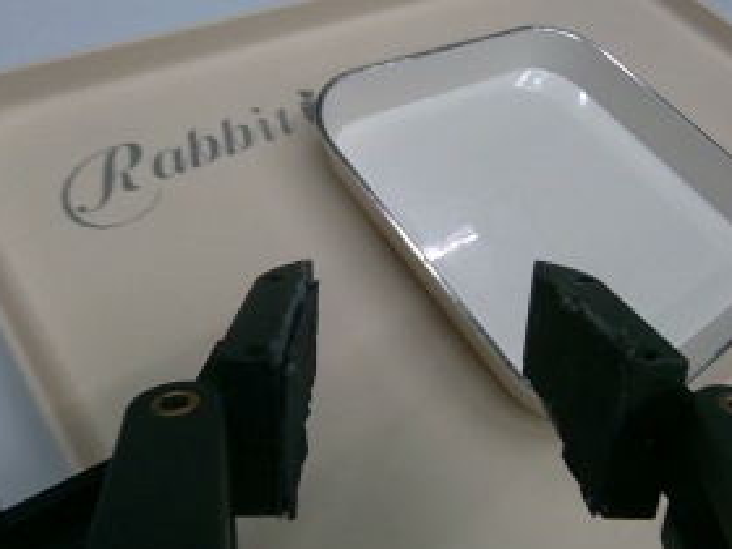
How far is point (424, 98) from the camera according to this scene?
0.243 meters

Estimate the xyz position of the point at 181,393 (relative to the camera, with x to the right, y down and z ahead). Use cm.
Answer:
(-2.3, 1.5, 7.1)

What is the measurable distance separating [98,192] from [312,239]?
0.071 m

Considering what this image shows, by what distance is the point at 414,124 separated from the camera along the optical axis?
0.233 meters

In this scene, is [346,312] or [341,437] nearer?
[341,437]

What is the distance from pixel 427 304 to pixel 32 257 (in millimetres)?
120

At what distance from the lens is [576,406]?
84mm

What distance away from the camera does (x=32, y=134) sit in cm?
19.1

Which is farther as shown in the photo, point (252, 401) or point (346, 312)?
point (346, 312)

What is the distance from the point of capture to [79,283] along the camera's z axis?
0.164 metres

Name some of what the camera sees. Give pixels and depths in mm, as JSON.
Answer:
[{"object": "dish", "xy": [552, 179], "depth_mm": 229}]

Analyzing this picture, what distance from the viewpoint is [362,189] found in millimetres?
192

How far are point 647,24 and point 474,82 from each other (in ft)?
0.466

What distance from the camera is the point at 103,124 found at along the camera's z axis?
0.656 ft

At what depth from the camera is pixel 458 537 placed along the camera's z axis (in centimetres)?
14.4

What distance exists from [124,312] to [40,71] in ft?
0.321

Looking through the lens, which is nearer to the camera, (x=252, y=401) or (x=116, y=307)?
(x=252, y=401)

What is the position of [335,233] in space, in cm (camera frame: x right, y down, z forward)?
(-1.0, -1.4, 19.2)
